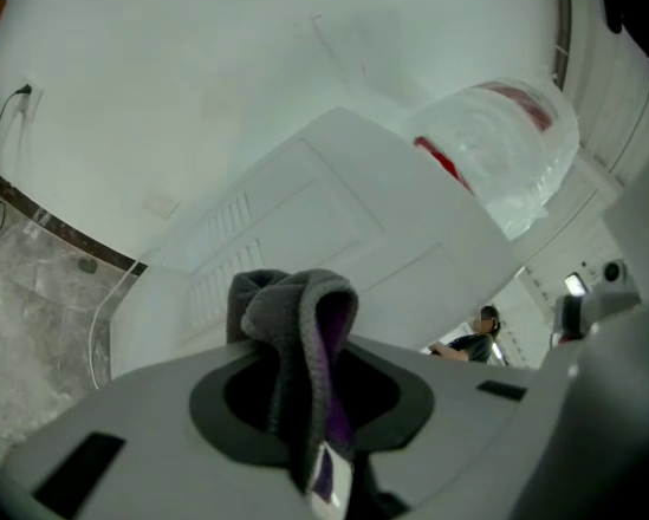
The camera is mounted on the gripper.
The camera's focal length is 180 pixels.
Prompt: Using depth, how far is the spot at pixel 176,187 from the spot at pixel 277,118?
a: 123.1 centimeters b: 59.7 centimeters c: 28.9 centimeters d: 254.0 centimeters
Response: c

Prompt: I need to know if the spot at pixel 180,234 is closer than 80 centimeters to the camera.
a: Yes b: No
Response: a

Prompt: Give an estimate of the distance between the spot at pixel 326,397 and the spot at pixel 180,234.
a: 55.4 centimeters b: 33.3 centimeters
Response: a

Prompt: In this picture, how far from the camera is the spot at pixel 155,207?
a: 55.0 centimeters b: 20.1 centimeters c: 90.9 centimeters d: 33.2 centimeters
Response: d

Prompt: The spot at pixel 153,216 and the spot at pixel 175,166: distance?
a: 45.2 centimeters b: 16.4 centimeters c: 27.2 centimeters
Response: b

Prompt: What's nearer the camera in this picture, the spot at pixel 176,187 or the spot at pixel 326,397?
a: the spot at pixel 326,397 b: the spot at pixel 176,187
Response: a

